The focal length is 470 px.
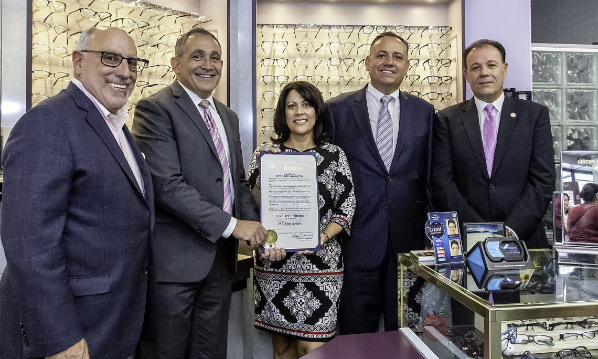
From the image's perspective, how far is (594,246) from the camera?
1935 millimetres

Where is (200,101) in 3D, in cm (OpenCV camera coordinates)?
(-54, -43, 260)

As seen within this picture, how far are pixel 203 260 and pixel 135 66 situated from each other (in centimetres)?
102

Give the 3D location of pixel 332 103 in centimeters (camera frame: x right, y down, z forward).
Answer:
(22, -50, 311)

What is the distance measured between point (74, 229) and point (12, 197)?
224mm

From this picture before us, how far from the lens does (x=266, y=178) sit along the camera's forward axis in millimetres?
2553

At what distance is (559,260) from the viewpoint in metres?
1.90

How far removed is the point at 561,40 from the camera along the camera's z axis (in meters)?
7.24

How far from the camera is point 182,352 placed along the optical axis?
8.10ft

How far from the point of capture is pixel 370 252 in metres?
2.87

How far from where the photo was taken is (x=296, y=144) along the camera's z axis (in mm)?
2854

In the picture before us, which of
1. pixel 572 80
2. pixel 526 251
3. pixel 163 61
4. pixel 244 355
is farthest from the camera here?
pixel 572 80

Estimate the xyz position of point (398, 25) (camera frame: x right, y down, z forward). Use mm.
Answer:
(1076, -1667, 5125)

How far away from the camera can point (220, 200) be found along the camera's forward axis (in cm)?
251

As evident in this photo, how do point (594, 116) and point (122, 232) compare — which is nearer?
point (122, 232)

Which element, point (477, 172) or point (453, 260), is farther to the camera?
point (477, 172)

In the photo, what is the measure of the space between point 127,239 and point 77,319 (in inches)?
12.9

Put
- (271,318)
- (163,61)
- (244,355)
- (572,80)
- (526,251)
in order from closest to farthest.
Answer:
(526,251) < (271,318) < (244,355) < (163,61) < (572,80)

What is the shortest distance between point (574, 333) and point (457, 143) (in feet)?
5.02

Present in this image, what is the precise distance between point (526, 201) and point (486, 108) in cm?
61

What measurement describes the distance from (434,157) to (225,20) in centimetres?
236

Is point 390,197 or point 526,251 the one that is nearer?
point 526,251

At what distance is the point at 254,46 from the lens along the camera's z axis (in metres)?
4.14
